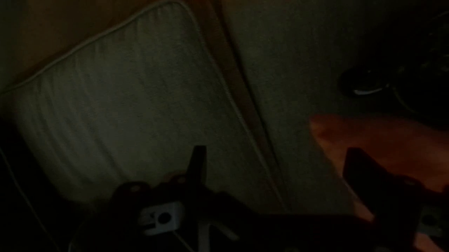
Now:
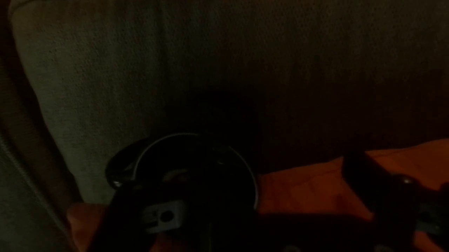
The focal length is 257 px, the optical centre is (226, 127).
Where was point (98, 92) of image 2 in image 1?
[299, 35]
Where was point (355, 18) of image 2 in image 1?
out of view
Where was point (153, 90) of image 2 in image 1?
[351, 21]
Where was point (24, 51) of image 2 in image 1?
[235, 18]
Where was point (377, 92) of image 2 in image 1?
out of view
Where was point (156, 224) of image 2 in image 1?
on the gripper
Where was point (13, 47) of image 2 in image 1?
[224, 19]
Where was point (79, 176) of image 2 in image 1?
[277, 117]
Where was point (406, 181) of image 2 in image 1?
on the gripper
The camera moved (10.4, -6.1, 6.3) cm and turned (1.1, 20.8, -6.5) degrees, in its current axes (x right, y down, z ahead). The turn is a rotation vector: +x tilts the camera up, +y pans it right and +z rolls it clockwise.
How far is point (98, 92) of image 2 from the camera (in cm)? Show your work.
In image 1: (299, 35)
Lens distortion: small
With the camera's turn undone = (299, 35) rotated by (-1.1, -20.8, 6.5) degrees = (213, 47)
Disparity in x = 213 - 98 = 115 px
Pixels from centre = 213 - 226 = -13 px
Depth = (focal length * move right - pixels from centre * move ahead) / disparity = (257 * 10.4 - (-13) * 6.3) / 115 = (2672.8 - (-81.9)) / 115 = 2754.7 / 115 = 24.0 cm
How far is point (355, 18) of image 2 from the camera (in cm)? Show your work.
In image 1: out of view, so can't triangulate
Estimated depth ≈ 20.2 cm
